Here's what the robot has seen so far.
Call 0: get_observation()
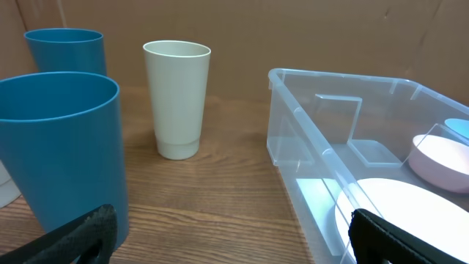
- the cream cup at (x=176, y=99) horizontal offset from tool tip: 77 mm left
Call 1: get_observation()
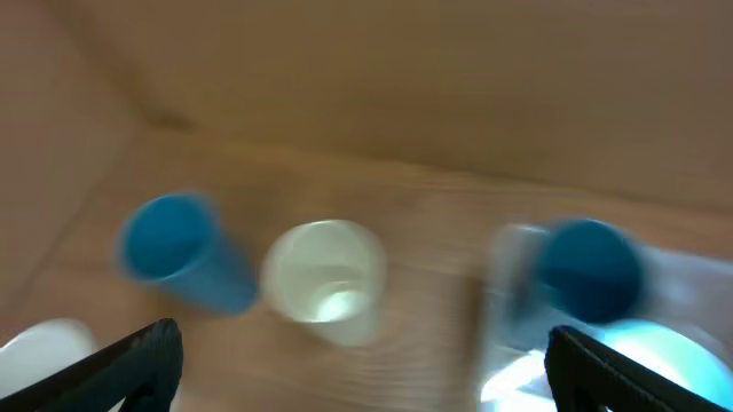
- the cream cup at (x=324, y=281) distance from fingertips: 350 mm
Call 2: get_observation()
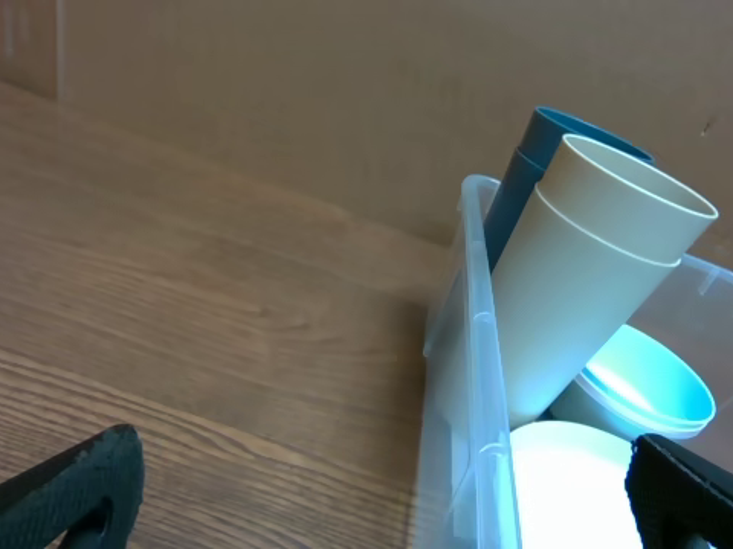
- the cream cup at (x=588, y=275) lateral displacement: 106 mm right
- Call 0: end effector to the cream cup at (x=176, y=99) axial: 231 mm
